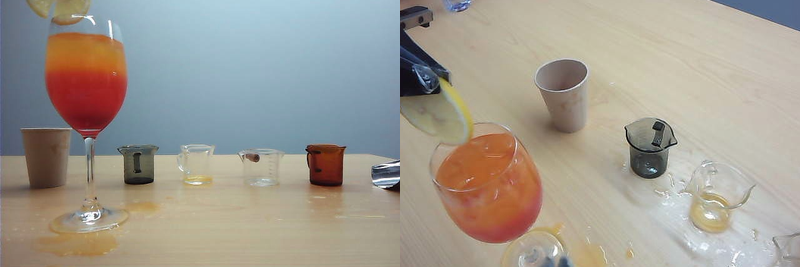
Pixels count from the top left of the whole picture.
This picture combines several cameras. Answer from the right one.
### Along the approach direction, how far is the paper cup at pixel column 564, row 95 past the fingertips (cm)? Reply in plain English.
Estimated 35.5 cm.

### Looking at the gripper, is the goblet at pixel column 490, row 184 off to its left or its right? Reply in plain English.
Should be left.

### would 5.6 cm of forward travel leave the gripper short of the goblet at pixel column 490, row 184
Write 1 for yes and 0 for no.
1

